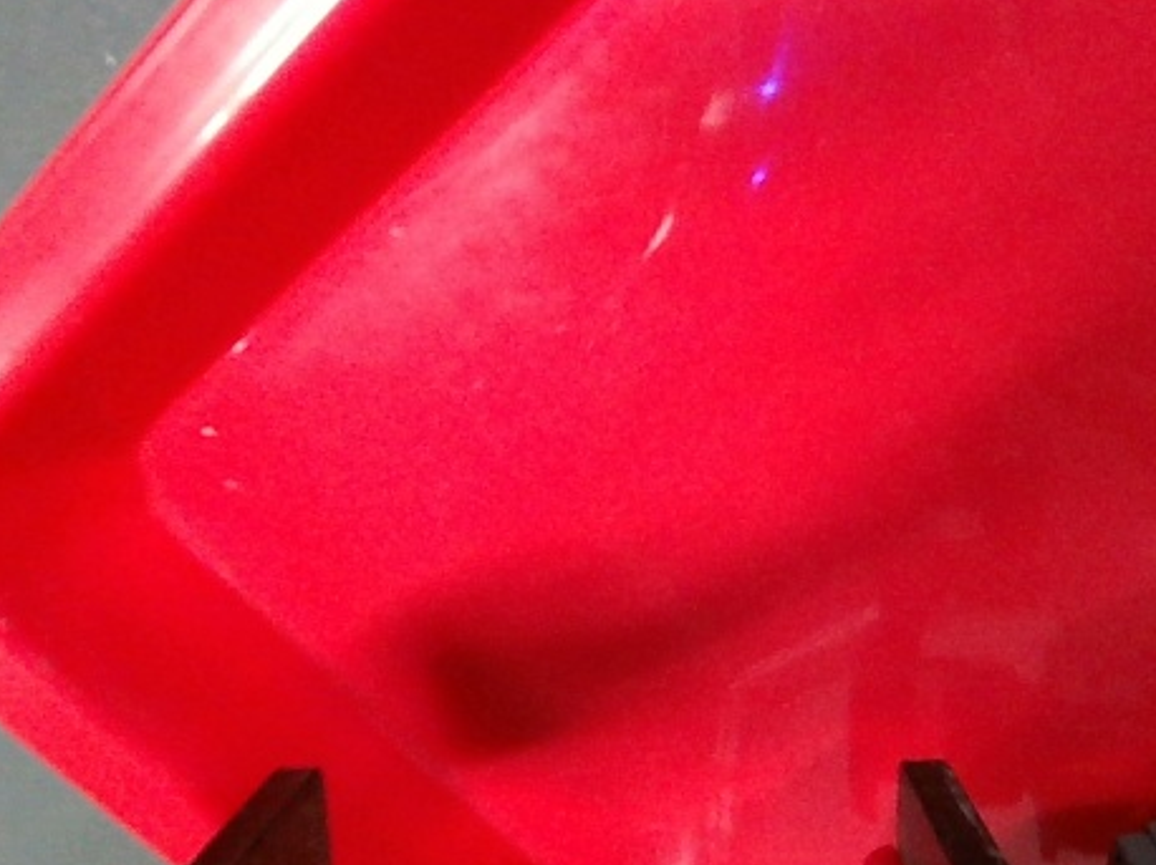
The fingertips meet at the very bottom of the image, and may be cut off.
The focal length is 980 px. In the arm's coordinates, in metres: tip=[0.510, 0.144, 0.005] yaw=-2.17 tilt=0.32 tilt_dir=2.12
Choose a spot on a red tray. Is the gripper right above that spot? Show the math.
Red tray: pixel (824, 301)
Spot straight below the gripper: (629, 786)
Error right in the image: about 0.032 m
Error up in the image: about 0.088 m
Image right, in the arm's axes = (cos(yaw), sin(yaw)) = (cos(-2.17), sin(-2.17)) = (-0.564, -0.826)
Image up, in the arm's axes = (-sin(yaw), cos(yaw)) = (0.826, -0.564)
Move = error right * image right + error up * image up = 0.032 * (-0.564, -0.826) + 0.088 * (0.826, -0.564) = (0.055, -0.076) m
Goal = tip + move = (0.510, 0.144) + (0.055, -0.076) = (0.565, 0.068) m
Distance to move = sqrt(0.055^2 + (-0.076)^2) = 0.094 m
Lined up (within 0.02 m)? 0.094 >= 0.02, so no
